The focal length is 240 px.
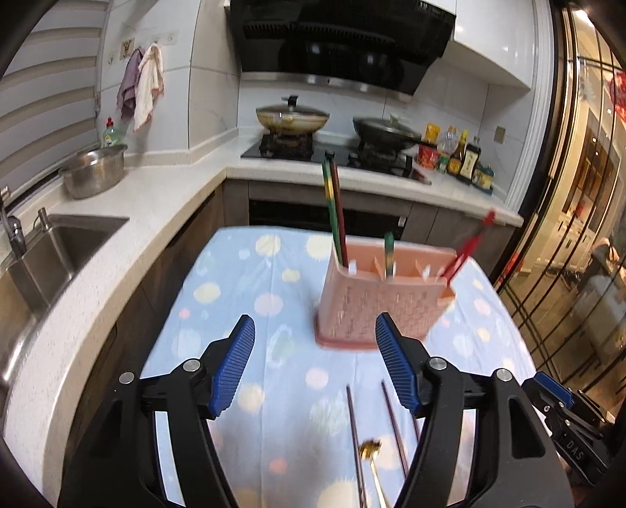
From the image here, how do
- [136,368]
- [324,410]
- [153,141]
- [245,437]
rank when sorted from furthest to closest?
[153,141], [136,368], [324,410], [245,437]

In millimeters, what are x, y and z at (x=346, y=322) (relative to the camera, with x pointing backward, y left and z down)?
(-293, -41, 87)

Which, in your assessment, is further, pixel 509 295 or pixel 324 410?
pixel 509 295

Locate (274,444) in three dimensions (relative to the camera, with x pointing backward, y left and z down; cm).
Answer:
(-20.6, 4.5, 21.4)

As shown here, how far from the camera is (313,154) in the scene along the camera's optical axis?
95.0cm

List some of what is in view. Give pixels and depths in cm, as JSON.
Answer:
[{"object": "dotted blue cloth", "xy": [250, 305], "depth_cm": 36.6}]

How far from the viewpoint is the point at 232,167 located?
72.9cm

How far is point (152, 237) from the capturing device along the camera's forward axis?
376mm

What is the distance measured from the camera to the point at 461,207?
806mm

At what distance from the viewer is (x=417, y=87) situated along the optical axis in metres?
1.009

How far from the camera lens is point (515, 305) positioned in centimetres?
88.4

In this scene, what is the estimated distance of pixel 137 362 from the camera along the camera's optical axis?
32.3 centimetres

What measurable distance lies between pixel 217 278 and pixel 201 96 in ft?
2.318

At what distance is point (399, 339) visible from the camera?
92 mm

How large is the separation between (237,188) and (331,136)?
685 mm

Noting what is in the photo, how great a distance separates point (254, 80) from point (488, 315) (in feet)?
4.553

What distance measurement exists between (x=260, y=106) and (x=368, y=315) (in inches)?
49.01

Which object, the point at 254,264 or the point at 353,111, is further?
the point at 353,111
